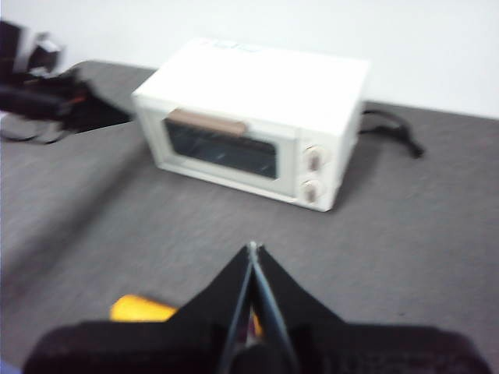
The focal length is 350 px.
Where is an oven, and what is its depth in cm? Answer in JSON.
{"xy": [257, 125], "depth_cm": 54.7}
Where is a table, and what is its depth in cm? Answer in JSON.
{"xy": [405, 234], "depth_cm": 61.8}
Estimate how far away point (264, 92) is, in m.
0.581
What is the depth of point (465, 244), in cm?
59.8
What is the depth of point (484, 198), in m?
0.662
